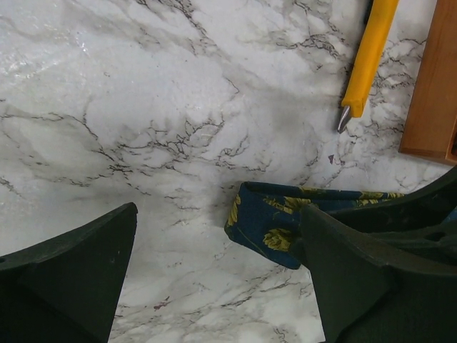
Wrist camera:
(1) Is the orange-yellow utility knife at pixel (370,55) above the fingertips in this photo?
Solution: Yes.
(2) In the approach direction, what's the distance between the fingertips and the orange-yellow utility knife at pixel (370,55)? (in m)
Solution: Looks like 0.15 m.
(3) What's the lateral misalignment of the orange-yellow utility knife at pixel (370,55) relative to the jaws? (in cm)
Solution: Estimate: 13 cm to the right.
